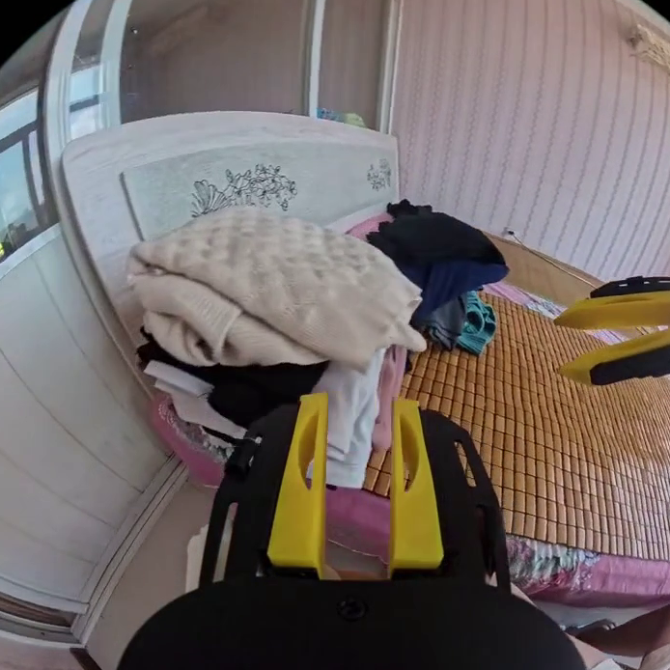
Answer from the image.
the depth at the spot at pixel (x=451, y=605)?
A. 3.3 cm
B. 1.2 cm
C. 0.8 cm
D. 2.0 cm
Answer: A. 3.3 cm
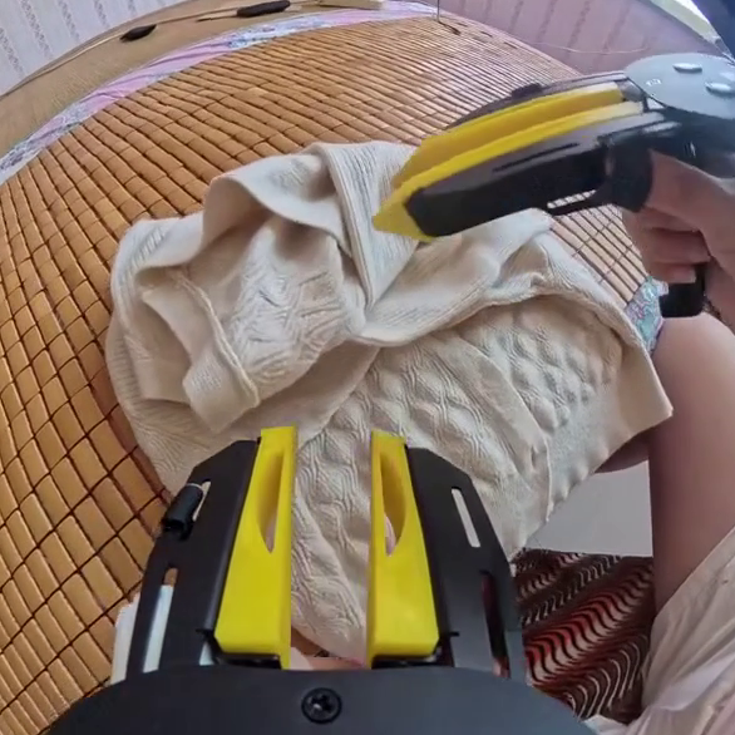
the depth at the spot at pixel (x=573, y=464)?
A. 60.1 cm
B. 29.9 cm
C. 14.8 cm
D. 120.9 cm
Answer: B. 29.9 cm
